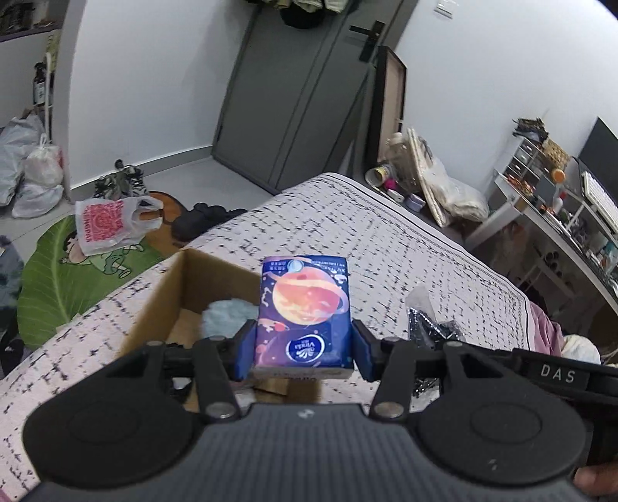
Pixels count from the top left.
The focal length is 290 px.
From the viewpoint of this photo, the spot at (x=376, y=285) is 473mm away.
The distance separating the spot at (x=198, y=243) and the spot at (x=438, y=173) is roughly 826mm.
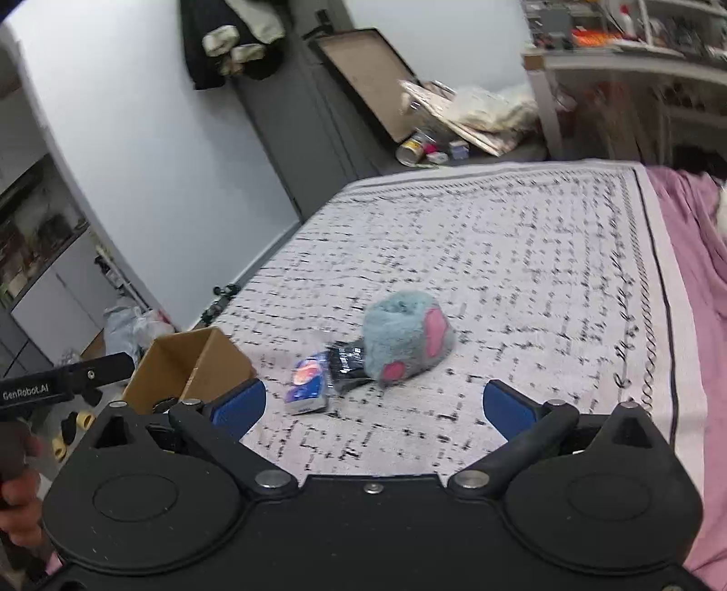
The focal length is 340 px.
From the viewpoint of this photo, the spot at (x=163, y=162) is 1196mm away.
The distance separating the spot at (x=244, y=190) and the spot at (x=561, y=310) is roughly 1622mm.
